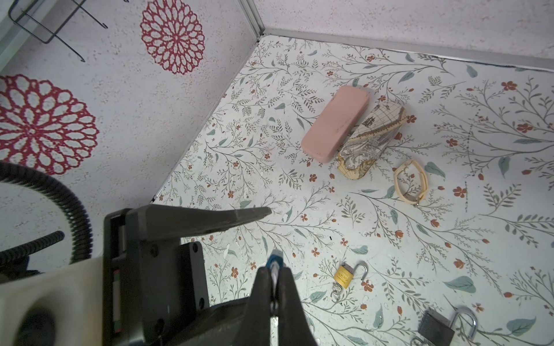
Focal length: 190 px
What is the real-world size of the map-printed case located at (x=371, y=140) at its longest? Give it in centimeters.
16.4 cm
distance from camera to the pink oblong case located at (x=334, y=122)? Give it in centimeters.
39.8 cm
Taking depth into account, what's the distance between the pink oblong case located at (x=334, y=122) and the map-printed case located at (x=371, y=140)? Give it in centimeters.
8.2 cm
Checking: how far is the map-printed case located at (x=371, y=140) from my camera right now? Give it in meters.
0.350 m
